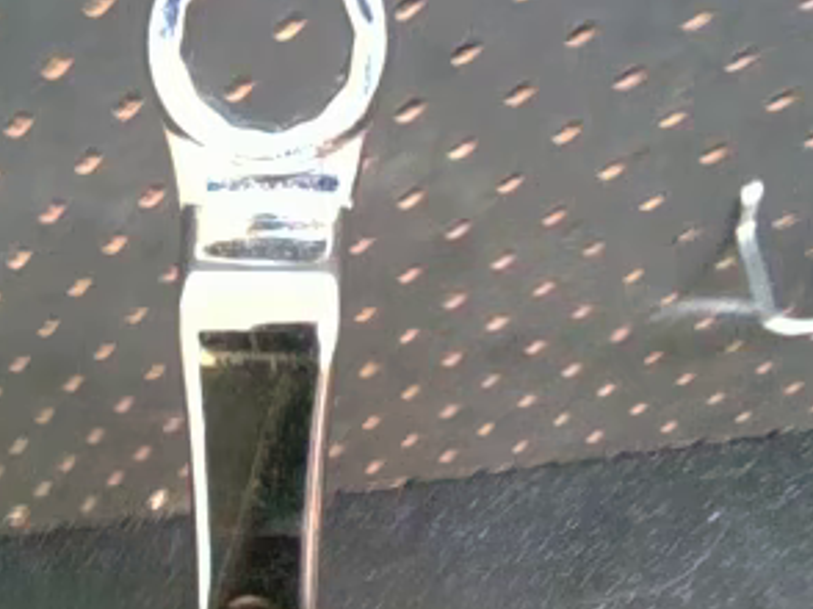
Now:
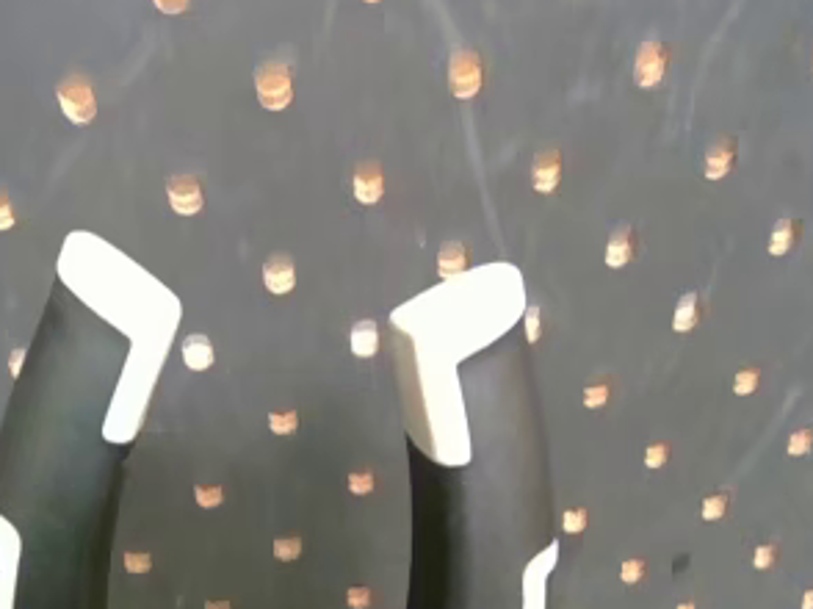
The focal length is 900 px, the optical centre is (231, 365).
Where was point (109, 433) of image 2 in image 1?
moved
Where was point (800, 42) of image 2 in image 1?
out of view
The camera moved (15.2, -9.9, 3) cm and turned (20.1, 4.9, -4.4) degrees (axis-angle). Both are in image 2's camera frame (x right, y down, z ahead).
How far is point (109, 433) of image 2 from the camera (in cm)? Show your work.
Match in image 1: it moved, so can't triangulate
Estimated depth ≈ 8.1 cm
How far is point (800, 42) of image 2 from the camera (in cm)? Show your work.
Match in image 1: out of view, so can't triangulate
Estimated depth ≈ 12.3 cm
